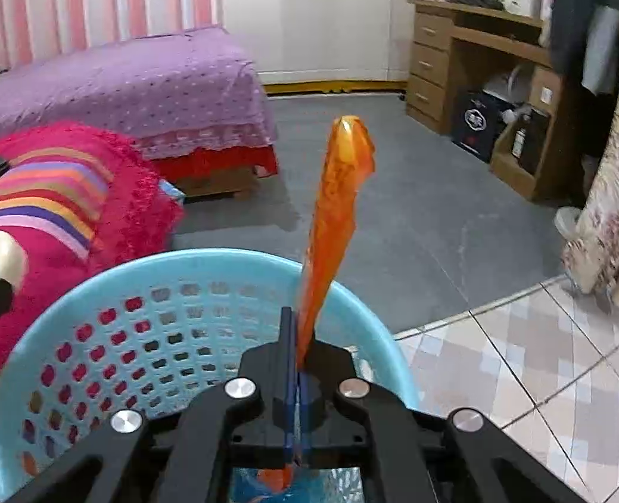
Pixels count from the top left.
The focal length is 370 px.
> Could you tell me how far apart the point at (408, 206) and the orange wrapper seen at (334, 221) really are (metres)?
1.253
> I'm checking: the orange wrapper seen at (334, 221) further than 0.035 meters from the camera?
Yes
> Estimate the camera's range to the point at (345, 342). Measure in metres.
0.235
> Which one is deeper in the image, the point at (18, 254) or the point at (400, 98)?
point at (400, 98)
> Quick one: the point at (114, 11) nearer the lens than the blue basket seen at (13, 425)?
No
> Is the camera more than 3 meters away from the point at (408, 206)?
No
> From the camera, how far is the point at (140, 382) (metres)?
0.286
